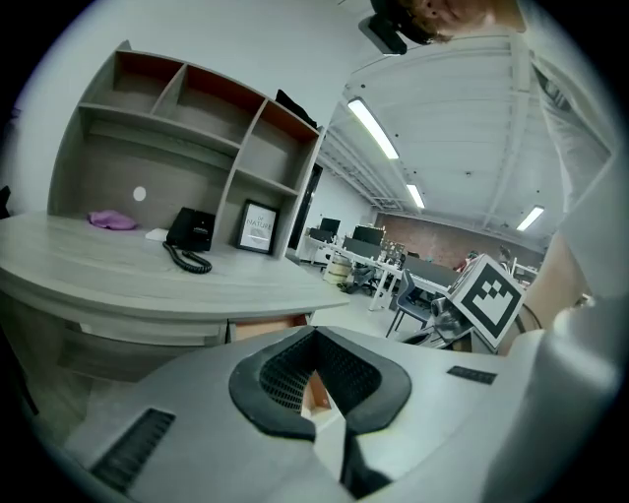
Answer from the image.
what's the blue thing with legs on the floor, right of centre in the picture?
a blue chair
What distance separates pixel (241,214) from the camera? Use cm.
56.2 cm.
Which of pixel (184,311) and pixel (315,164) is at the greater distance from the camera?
Pixel (315,164).
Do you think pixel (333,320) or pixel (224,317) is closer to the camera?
Pixel (224,317).
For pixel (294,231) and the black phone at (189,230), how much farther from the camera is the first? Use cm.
364.5 cm.
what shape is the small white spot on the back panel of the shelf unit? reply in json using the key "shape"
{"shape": "oval"}
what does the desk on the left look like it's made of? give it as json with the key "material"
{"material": "wood"}
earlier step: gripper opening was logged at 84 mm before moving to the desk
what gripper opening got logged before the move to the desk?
the gripper opening was logged at 84 mm.
